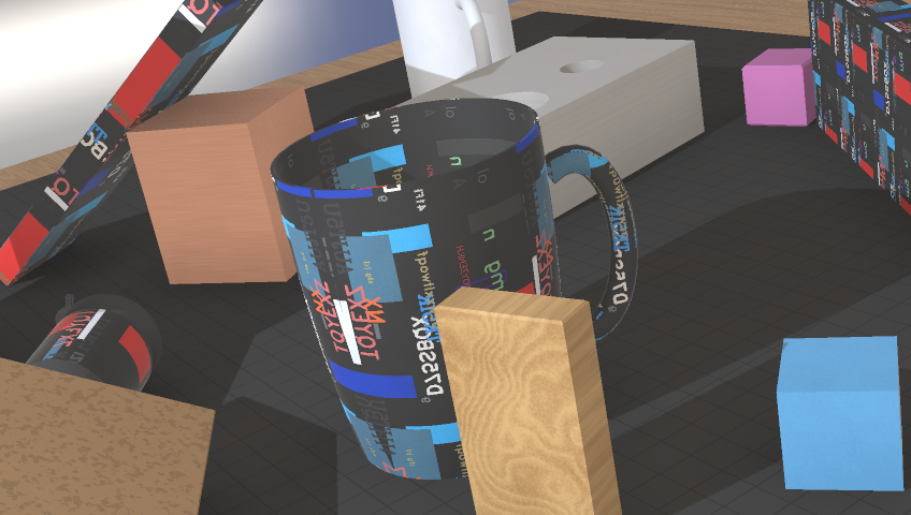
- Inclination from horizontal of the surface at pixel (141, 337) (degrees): 72°
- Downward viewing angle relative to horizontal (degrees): 22°
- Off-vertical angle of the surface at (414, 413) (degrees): 7°
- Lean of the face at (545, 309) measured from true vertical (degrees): 90°
